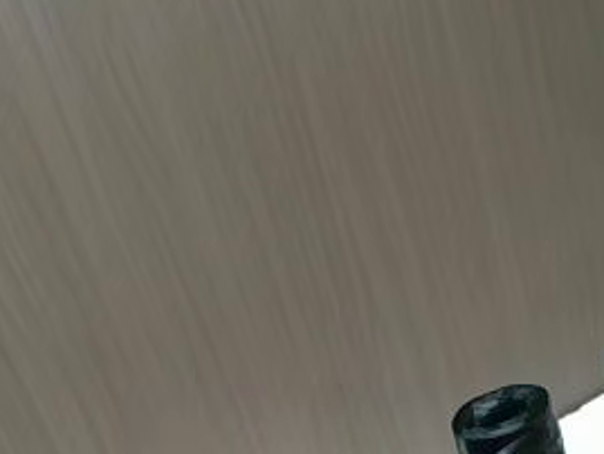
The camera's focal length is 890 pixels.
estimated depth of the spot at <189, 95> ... 552mm
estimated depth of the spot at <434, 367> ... 640mm
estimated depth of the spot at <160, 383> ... 554mm
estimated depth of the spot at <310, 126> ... 586mm
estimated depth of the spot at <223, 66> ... 560mm
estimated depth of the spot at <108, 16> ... 530mm
